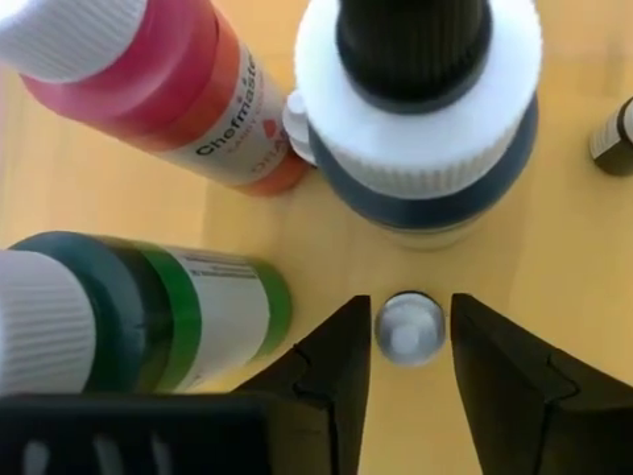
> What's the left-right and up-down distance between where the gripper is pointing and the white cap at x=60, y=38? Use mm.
Before approaching the white cap at x=60, y=38, the arm must first move 53 mm to the left and 62 mm up.
